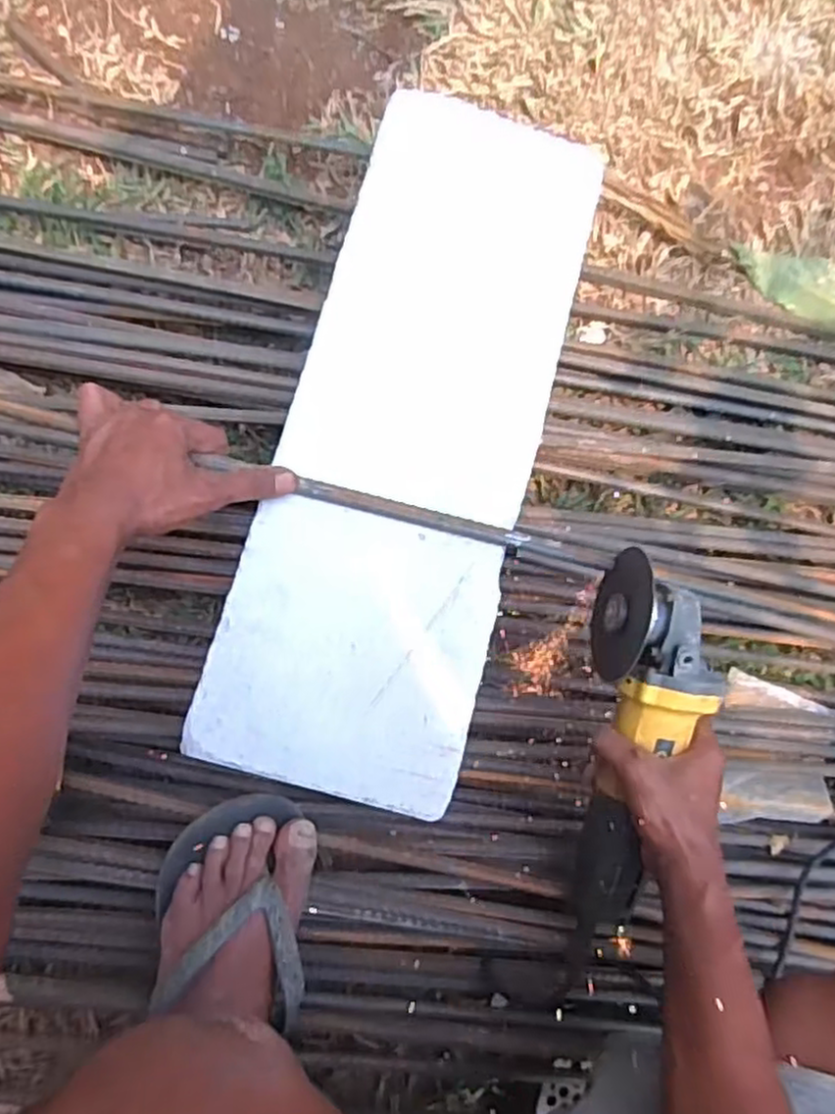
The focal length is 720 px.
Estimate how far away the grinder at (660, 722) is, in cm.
57.9
